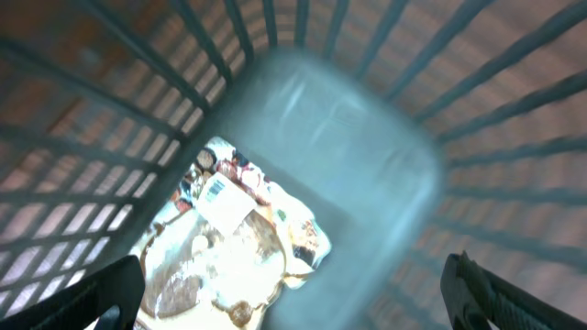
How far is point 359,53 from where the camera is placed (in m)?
0.242

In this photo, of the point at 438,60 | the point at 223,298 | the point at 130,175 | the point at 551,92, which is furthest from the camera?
the point at 223,298

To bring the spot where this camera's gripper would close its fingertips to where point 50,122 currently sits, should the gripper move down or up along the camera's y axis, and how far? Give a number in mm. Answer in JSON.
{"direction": "up", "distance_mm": 56}

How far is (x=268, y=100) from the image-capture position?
0.981ft

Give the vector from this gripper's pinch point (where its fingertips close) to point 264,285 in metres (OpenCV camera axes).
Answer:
(-0.025, 0.073, 0.169)

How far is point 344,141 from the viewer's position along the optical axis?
295 millimetres

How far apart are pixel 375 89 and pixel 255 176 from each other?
0.135 meters

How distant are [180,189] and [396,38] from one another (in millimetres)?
219

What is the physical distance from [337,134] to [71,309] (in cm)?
25.6

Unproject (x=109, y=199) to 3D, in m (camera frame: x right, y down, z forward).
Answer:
(-0.143, 0.026, 0.229)

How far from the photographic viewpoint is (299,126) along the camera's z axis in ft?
0.976

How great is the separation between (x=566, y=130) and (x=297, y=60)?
21.3 cm

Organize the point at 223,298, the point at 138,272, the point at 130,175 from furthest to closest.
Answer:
the point at 223,298
the point at 130,175
the point at 138,272

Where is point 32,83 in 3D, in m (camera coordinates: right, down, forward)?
(-0.115, -0.036, 0.130)

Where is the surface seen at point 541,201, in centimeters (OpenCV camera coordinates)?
(15.7, 2.2, 18.6)

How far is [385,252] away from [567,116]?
174 mm

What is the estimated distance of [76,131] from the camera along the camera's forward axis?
0.542 feet

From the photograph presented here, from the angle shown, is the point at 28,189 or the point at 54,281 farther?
the point at 54,281

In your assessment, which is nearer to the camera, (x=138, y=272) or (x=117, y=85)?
(x=138, y=272)

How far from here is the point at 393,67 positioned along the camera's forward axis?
0.227m

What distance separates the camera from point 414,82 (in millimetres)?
226

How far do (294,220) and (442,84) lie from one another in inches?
6.23

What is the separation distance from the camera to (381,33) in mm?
207

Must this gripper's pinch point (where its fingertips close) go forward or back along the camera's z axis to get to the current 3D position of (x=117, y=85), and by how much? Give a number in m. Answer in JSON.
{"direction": "forward", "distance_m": 0.074}

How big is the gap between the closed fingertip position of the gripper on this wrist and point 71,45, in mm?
138

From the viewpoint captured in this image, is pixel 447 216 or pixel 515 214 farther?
pixel 447 216

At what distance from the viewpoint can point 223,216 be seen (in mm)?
259
